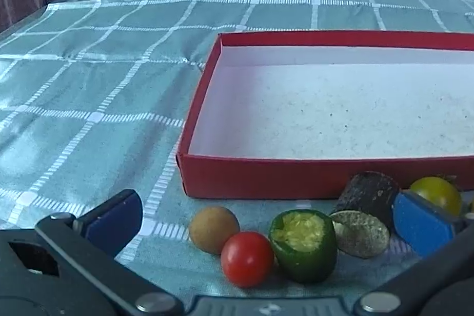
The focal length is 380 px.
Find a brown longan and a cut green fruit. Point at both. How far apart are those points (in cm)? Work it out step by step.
Brown longan: at (213, 228), depth ≈ 18.5 cm
Cut green fruit: at (304, 245), depth ≈ 16.4 cm
Offset across the image ≈ 4.4 cm
Depth offset = 18.5 − 16.4 = 2.1 cm
Straight-line distance = √(offset across the image² + depth offset²) = √(4.4² + 2.1²) = 4.9 cm
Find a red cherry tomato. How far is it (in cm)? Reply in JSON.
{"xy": [248, 259], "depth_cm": 16.5}
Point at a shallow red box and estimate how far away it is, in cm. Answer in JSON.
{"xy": [280, 181], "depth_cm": 21.4}
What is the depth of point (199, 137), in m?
0.27
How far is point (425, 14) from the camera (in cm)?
52.5
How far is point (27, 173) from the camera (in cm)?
23.9
